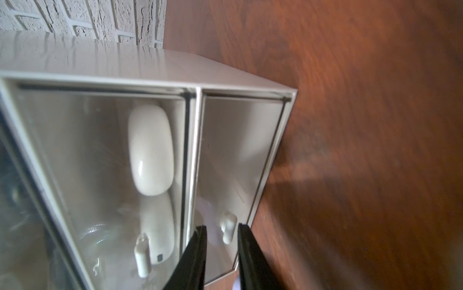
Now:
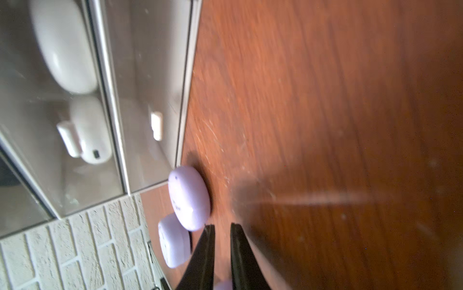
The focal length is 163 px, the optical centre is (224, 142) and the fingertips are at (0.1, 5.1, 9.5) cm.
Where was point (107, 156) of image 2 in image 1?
[169, 254]
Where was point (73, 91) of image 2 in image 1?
[150, 194]
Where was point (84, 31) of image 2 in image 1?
[170, 138]
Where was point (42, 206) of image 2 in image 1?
out of view
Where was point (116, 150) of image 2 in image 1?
[181, 246]
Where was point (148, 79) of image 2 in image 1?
[220, 176]
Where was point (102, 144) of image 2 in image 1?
[167, 245]
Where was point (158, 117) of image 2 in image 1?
[230, 221]
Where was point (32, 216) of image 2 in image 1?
out of view
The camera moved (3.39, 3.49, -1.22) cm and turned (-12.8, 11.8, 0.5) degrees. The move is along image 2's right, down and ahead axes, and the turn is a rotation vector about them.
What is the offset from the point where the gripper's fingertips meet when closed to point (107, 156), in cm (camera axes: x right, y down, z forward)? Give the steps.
In image 1: (169, 254)
Lens distortion: small, but non-square pixels can throw off triangulation
Depth ≈ 11.8 cm
Right of the camera = (x − centre x) × depth / focal length = (107 − 224) × 11.8 / 163 = -8.5 cm
Down from the camera = (y − centre y) × depth / focal length = (156 − 142) × 11.8 / 163 = 1.0 cm
From the fingertips = (right, down, depth) − fingertips = (-8.5, 1.0, 11.8) − (0.1, 5.1, 9.5) = (-8.6, -4.1, 2.3) cm
Between the fingers? no
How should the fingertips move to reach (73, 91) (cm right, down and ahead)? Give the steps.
In image 1: (150, 194)
Lens distortion: small, but non-square pixels can throw off triangulation
Depth ≈ 9.1 cm
Right of the camera = (x − centre x) × depth / focal length = (73 − 224) × 9.1 / 163 = -8.4 cm
Down from the camera = (y − centre y) × depth / focal length = (91 − 142) × 9.1 / 163 = -2.8 cm
From the fingertips = (right, down, depth) − fingertips = (-8.4, -2.8, 9.1) − (0.1, 5.1, 9.5) = (-8.5, -7.9, -0.4) cm
Between the fingers? no
